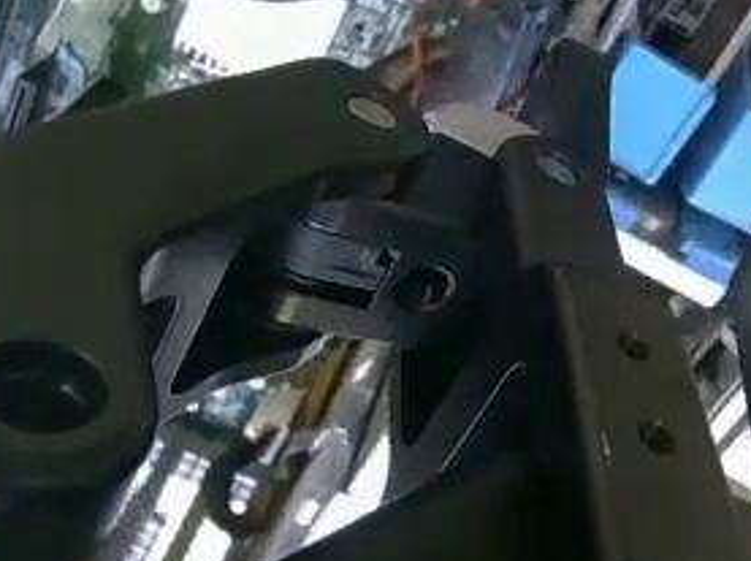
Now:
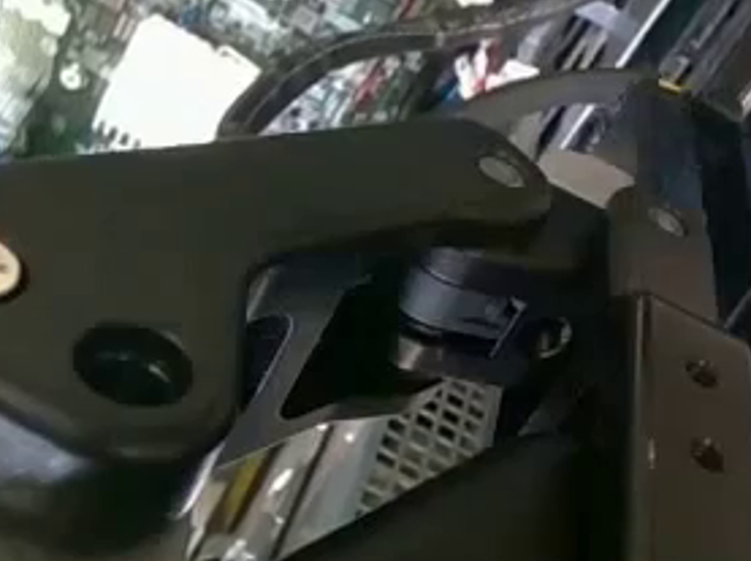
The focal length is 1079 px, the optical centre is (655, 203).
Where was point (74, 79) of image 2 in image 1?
[154, 4]
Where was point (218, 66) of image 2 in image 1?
out of view
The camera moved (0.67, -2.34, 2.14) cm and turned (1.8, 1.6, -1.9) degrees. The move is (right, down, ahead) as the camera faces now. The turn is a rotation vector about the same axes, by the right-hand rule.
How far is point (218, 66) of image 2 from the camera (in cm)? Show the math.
In image 1: out of view, so can't triangulate
Depth by eye ~ 33.3 cm
